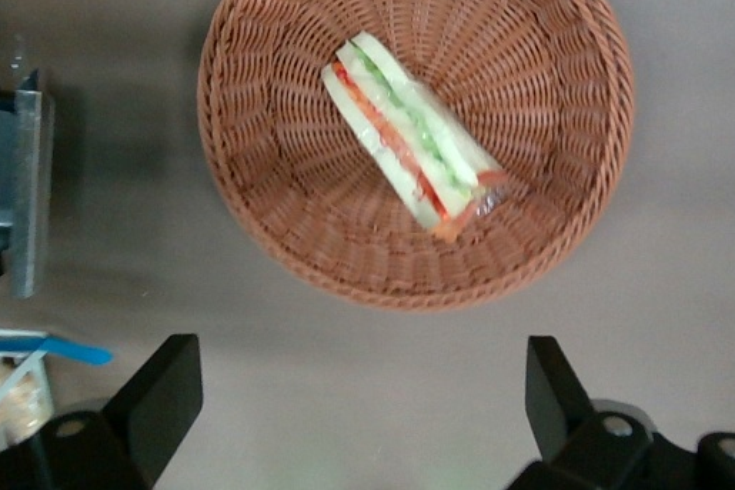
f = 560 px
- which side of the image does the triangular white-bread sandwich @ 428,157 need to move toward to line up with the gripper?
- left
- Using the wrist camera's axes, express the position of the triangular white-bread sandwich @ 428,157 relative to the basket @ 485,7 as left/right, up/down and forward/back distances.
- left: 1.6 inches, down: 4.1 inches, back: 2.3 inches
